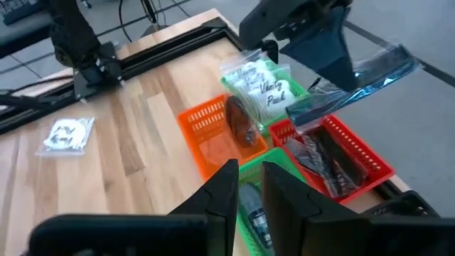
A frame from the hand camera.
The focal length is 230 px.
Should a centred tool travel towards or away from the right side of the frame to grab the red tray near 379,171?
Towards.
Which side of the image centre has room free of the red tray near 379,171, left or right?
Left.
